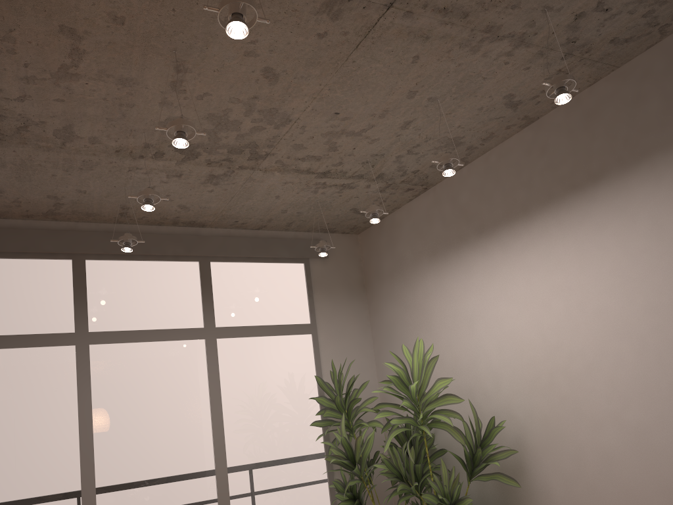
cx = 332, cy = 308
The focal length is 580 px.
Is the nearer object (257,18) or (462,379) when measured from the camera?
(257,18)

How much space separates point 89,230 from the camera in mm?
4731

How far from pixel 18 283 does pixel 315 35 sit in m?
3.06

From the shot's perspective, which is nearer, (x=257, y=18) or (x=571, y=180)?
(x=257, y=18)

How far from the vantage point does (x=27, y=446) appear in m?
4.21

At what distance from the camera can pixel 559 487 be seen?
12.3 ft

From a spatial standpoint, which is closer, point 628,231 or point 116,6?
point 116,6

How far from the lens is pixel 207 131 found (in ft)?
11.4

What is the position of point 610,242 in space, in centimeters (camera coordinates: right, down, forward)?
(163, -38, 339)

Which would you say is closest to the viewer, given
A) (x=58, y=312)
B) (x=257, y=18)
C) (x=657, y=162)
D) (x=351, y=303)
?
(x=257, y=18)

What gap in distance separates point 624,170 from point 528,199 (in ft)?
2.36

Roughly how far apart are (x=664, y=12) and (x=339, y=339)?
3.60 metres

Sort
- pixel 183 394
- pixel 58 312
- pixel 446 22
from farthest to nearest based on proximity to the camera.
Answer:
1. pixel 183 394
2. pixel 58 312
3. pixel 446 22

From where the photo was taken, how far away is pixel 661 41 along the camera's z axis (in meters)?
3.09

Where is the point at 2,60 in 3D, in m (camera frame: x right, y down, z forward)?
(-1.50, -1.13, 2.63)

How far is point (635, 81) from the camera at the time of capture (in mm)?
3232

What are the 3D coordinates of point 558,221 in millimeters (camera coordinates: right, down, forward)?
(1448, -561, 3716)

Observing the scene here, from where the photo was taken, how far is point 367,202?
5037 mm

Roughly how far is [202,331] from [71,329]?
102cm

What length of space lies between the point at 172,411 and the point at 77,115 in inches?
96.9

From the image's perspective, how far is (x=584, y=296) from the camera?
140 inches

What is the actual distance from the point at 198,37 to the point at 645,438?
311cm

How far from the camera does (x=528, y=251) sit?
12.9 feet
